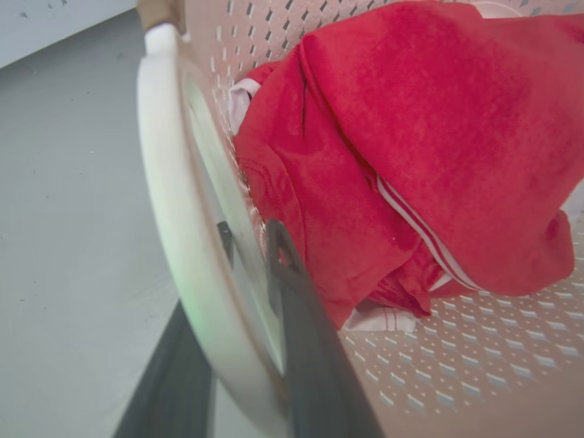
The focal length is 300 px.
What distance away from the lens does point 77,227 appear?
0.733 ft

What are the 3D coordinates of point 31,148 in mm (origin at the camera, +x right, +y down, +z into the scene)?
(-211, -57, 214)

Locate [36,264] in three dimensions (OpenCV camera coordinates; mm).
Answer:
(-210, 38, 220)

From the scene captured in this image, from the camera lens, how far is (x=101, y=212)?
226 millimetres

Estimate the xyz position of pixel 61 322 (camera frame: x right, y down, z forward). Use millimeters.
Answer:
(-190, 87, 225)

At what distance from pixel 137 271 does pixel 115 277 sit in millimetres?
19

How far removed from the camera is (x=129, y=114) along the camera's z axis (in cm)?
22.4

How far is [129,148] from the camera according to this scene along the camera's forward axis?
226 mm

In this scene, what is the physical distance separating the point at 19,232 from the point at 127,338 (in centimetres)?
12.5

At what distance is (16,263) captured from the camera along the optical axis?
21.7cm

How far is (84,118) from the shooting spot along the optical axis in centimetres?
21.9

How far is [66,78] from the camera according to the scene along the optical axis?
0.215 meters

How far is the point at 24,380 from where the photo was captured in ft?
0.728

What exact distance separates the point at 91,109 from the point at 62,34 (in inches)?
2.18

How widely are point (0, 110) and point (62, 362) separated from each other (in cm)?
21.5

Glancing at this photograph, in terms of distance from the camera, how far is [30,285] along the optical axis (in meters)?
0.220

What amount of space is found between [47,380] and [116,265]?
0.116 metres

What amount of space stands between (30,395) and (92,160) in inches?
8.14
